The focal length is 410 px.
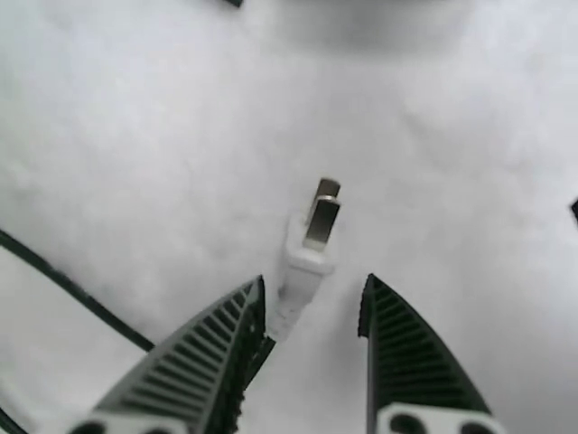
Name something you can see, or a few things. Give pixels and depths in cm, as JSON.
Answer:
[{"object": "white two-prong plug", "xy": [304, 252], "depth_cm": 12.3}]

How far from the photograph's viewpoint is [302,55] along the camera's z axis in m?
0.11

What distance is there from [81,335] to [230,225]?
0.241 feet

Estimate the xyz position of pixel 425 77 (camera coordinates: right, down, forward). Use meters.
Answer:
(0.041, -0.038, 0.116)

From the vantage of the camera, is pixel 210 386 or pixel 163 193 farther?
pixel 163 193

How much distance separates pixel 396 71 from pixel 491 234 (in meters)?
0.06

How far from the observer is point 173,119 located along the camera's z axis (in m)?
0.12

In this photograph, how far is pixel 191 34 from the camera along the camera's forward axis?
113mm

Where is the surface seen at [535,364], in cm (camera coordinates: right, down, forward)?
(9.9, 5.9, 16.0)

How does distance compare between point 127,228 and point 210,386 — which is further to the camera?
point 127,228

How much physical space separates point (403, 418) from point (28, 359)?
14.8 centimetres

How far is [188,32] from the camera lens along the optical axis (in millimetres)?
112

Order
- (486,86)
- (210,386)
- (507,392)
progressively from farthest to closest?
(507,392)
(486,86)
(210,386)

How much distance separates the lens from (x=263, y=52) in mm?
114

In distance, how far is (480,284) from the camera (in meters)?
0.14

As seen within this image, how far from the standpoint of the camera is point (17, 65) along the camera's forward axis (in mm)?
116

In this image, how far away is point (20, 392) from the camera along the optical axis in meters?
0.17

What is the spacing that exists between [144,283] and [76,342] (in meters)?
0.04
